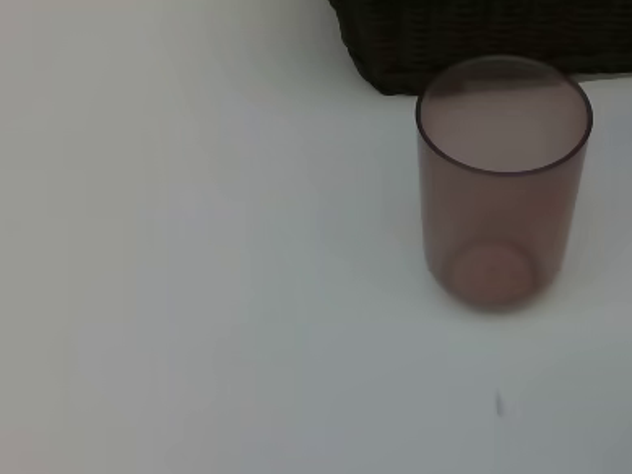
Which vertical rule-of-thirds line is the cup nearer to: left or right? Right.
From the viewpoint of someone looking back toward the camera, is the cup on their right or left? Left.
